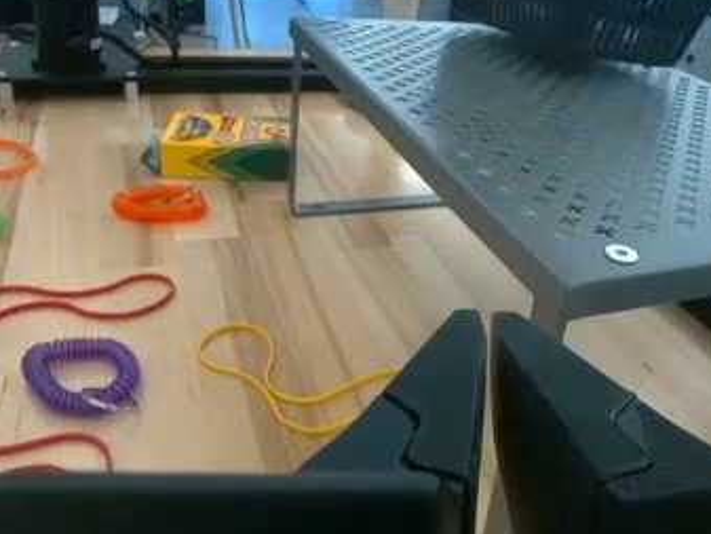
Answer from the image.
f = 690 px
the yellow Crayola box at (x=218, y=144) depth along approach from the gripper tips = 16 inches
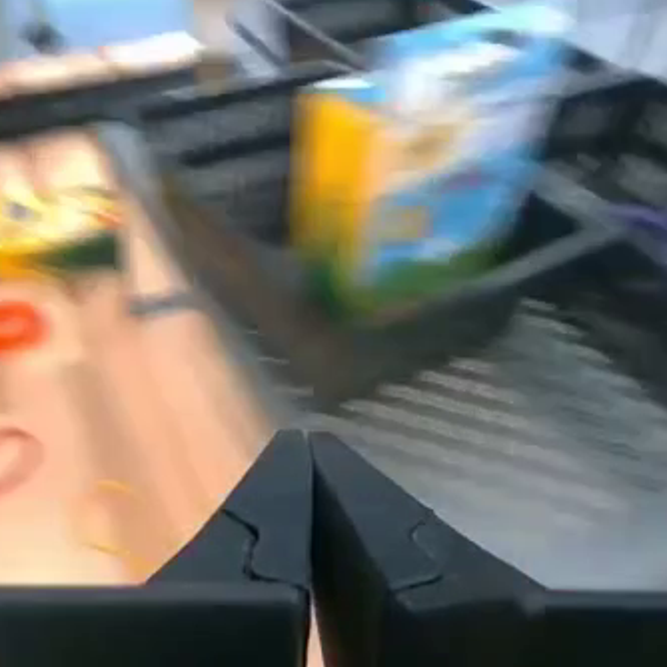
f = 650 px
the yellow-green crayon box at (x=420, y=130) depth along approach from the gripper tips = 3 inches
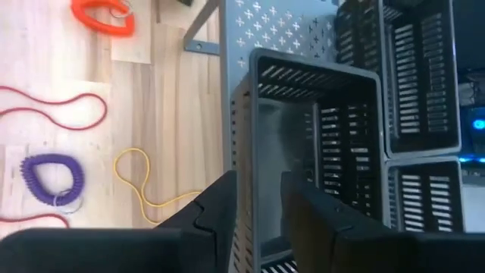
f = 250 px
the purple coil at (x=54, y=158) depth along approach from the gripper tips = 5 inches
